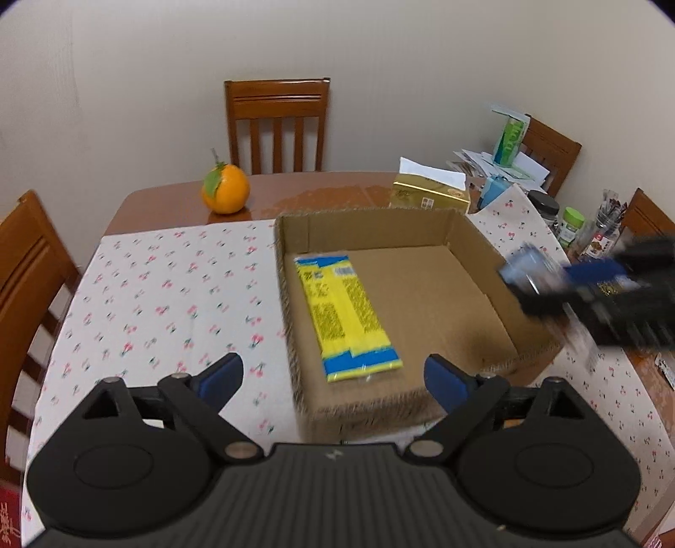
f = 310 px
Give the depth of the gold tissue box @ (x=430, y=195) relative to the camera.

47.8 cm

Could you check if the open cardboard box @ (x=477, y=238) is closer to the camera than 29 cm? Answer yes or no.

no

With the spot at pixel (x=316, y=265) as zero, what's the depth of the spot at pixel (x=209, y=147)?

72.5 cm

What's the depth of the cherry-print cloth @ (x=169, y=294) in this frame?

34.5 cm

